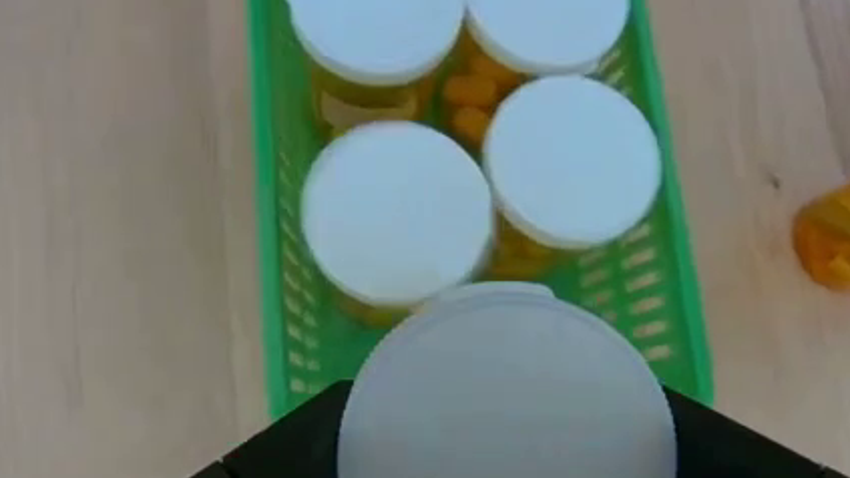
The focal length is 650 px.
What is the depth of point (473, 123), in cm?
17.6
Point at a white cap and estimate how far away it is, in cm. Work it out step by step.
Position in the image: (507, 454)
Endpoints: (338, 453), (676, 453)
Size in the image = 676 - 338 = 338 px
Physical size ≈ 4.4 cm
Distance from the camera = focal length × physical size / size in the image = 650 × 4.4 / 338 = 8.5 cm
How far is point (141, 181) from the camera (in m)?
0.217
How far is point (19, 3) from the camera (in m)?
0.224
